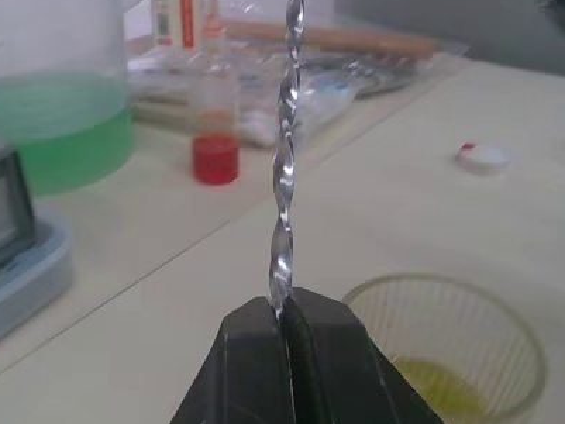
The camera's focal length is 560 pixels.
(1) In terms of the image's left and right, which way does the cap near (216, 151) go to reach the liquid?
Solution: left
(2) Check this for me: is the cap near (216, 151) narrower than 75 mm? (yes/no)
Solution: yes
